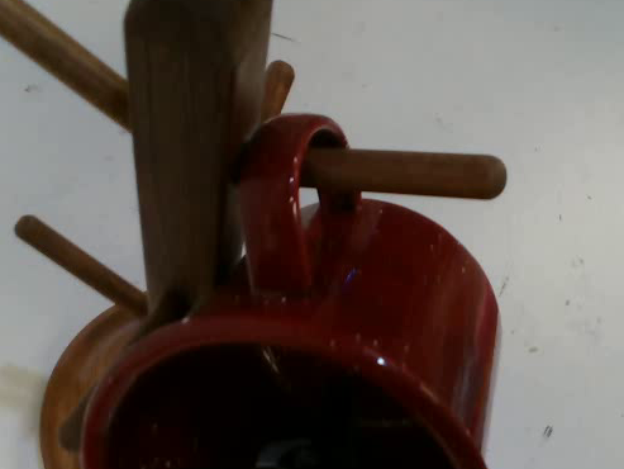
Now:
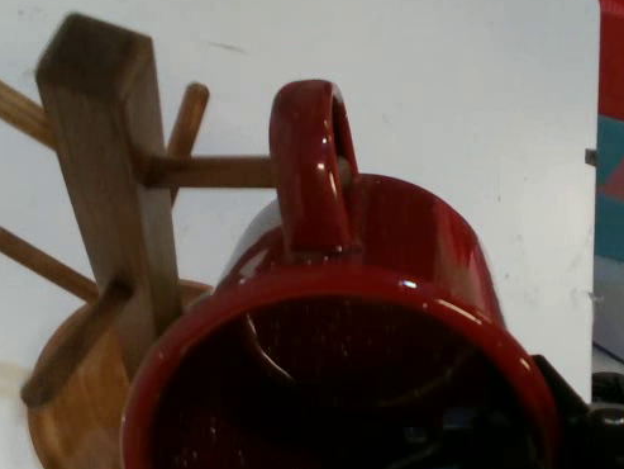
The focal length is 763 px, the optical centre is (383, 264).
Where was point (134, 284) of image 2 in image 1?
[192, 301]
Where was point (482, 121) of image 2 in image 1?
[544, 132]
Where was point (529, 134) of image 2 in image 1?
[594, 150]
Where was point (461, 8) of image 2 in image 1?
[524, 11]
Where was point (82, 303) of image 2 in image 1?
[106, 306]
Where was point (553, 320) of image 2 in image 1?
[618, 354]
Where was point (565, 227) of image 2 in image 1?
out of view
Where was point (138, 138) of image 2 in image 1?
[239, 119]
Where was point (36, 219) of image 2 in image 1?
[59, 210]
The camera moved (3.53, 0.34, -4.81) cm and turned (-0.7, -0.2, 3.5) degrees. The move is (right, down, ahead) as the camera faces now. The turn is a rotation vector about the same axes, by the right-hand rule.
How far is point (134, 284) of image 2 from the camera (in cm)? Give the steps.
In image 1: (192, 301)
Lens distortion: small
Corrected for the turn = (192, 301) rotated by (0.7, 0.2, -3.5) degrees = (197, 303)
Shift in x = 197 - 134 = 63 px
Pixels from centre = 197 - 383 = -186 px
Depth = (focal length · move right - pixels from centre · move ahead) / shift = (763 · 3.53 - (-186) · (-4.81)) / 63 = (2693.39 - 894.66) / 63 = 1798.73 / 63 = 28.6 cm
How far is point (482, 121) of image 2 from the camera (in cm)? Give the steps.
In image 1: (544, 132)
Lens distortion: small
Corrected for the turn = (544, 132) rotated by (0.7, 0.2, -3.5) degrees = (538, 113)
Shift in x = 538 - 482 = 56 px
Pixels from centre = 538 - 383 = 155 px
Depth = (focal length · move right - pixels from centre · move ahead) / shift = (763 · 3.53 - 155 · (-4.81)) / 56 = (2693.39 - (-745.55)) / 56 = 3438.94 / 56 = 61.4 cm
